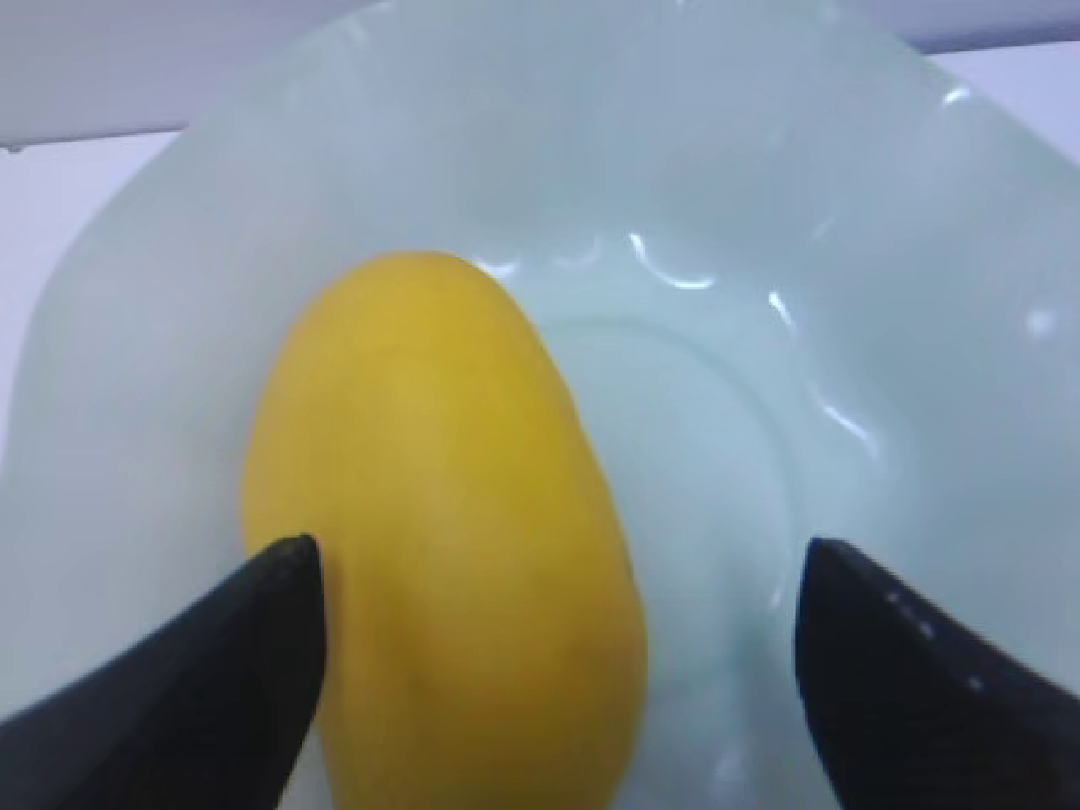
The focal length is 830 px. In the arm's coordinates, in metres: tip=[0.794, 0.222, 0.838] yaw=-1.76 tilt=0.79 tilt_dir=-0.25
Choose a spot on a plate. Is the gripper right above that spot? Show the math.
Plate: at (785, 253)
Spot straight below the gripper: (555, 594)
Offset right in the picture ≈ 0.056 m
Offset up in the picture ≈ 0.085 m
Picture right, in the arm's axes = (cos(yaw), sin(yaw)) = (cos(-1.76), sin(-1.76)) = (-0.188, -0.982)
Picture up, in the arm's axes = (-sin(yaw), cos(yaw)) = (0.982, -0.188)
Move = offset right × picture right + offset up × picture up = 0.056 × (-0.188, -0.982) + 0.085 × (0.982, -0.188) = (0.073, -0.071) m
New position = tip + move = (0.794, 0.222) + (0.073, -0.071) = (0.867, 0.151) m
Distance to move = √(0.073² + (-0.071)²) = 0.102 m
Lined up (within 0.02 m)? 0.102 ≥ 0.02, so no
